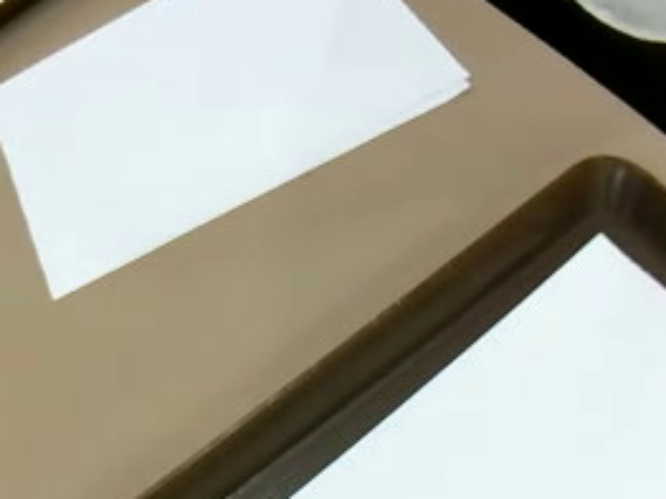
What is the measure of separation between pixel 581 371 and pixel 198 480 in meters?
0.20

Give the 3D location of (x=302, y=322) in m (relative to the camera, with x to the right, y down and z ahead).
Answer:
(-0.017, 0.041, 0.512)

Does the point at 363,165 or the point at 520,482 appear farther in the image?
the point at 363,165

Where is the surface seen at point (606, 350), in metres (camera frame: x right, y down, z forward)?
(0.144, 0.051, 0.464)

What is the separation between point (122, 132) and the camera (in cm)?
61.2

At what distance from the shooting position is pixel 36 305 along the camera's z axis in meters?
0.55

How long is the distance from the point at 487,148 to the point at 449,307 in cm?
11.8

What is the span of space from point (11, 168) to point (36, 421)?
199 millimetres

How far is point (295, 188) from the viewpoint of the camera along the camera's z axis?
561mm

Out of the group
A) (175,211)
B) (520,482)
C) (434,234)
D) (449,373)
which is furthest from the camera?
(175,211)

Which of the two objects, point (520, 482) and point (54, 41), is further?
point (54, 41)

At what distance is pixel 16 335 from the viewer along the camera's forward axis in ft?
1.78

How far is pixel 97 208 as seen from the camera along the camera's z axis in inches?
22.94

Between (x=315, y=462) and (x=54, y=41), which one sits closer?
(x=315, y=462)

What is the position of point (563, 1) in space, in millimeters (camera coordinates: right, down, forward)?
(210, -226, 795)

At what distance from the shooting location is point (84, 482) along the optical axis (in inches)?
19.08

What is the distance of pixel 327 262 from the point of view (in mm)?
530

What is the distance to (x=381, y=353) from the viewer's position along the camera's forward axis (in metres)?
0.48

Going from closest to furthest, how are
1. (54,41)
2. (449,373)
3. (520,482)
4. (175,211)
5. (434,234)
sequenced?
(520,482), (449,373), (434,234), (175,211), (54,41)

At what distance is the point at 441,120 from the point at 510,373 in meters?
0.18

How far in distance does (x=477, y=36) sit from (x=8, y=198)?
33.7 centimetres

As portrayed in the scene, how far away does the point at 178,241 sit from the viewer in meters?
0.56

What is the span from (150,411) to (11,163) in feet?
0.76
